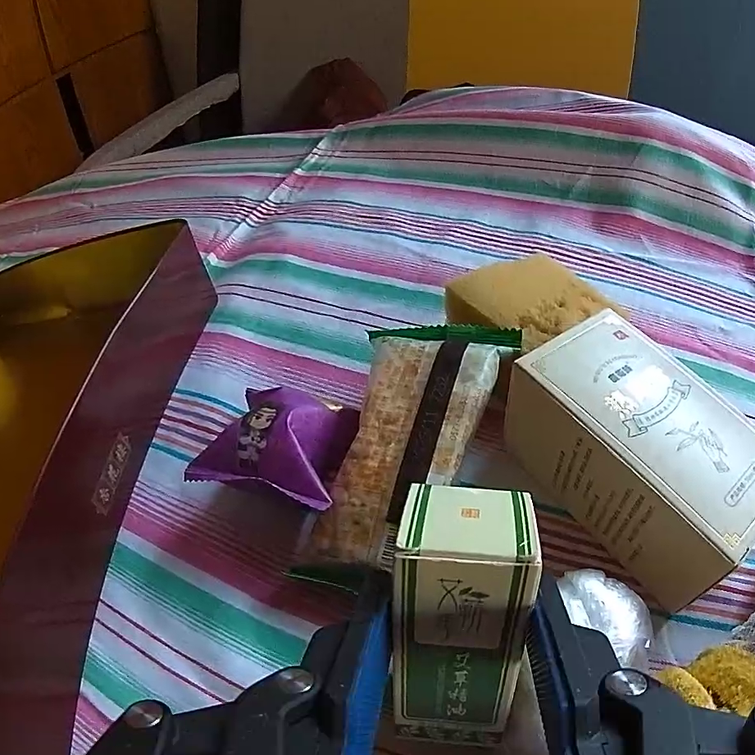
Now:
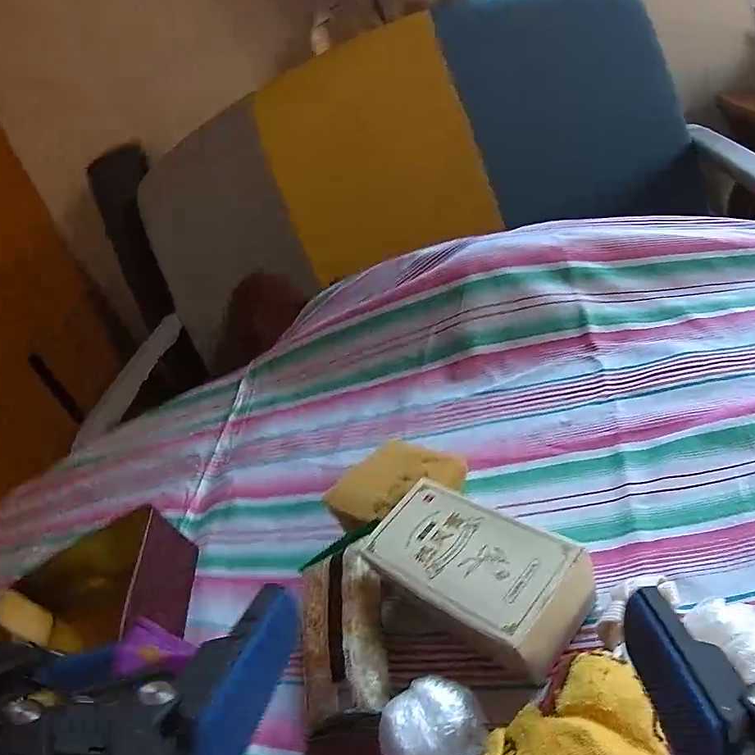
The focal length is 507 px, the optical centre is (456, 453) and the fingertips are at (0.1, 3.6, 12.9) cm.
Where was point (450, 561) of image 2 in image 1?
[655, 424]
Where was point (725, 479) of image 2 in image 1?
out of view
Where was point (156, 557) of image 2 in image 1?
[166, 289]
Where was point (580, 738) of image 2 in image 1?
out of view
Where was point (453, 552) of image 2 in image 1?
[659, 414]
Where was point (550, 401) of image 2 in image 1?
[706, 300]
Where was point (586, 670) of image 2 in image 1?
out of view
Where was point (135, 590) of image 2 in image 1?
[126, 317]
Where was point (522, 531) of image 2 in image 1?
[738, 424]
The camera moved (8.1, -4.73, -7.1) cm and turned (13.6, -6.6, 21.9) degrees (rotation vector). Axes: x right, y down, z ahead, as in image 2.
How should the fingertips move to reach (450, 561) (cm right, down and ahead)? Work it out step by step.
Match in image 1: (655, 424)
Lens distortion: small
Corrected for the turn = (655, 424) rotated by (-13.6, 6.6, -21.9) degrees = (720, 456)
Shift in x = 720 - 450 = 270 px
Pixels from centre = 720 - 456 = 264 px
Depth = (focal length · move right - pixels from centre · move ahead) / shift = (507 · 8.1 - 264 · (-7.1)) / 270 = (4106.7 - (-1874.4)) / 270 = 5981.1 / 270 = 22.2 cm
Right of the camera = (x - centre x) · depth / focal length = (450 - 456) · 22.2 / 507 = -0.3 cm
Down from the camera = (y - centre y) · depth / focal length = (561 - 453) · 22.2 / 507 = 4.7 cm
From the fingertips = (right, down, depth) - fingertips = (-0.3, 4.7, 22.2) - (0.1, 3.6, 12.9) = (-0.4, 1.1, 9.3) cm
Between the fingers? no
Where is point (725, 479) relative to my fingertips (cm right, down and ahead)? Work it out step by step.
Match in image 1: out of view, so can't triangulate
Depth by eye ≈ 24.5 cm
Right of the camera ≈ 14.5 cm
Down from the camera ≈ 1.4 cm
From the fingertips = (right, down, depth) - fingertips = (14.5, 1.4, 24.5) - (0.1, 3.6, 12.9) = (14.4, -2.2, 11.6) cm
Between the fingers? no
